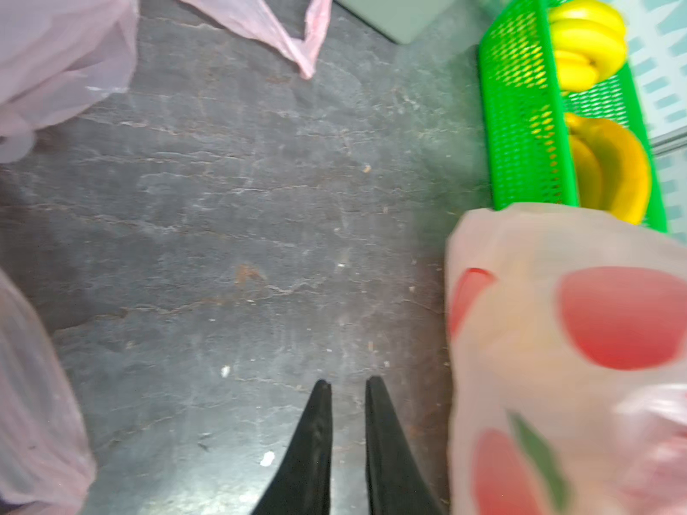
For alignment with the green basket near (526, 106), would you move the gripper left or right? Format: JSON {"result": "right"}
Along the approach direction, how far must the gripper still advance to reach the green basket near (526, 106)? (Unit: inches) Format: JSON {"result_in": 11.0}
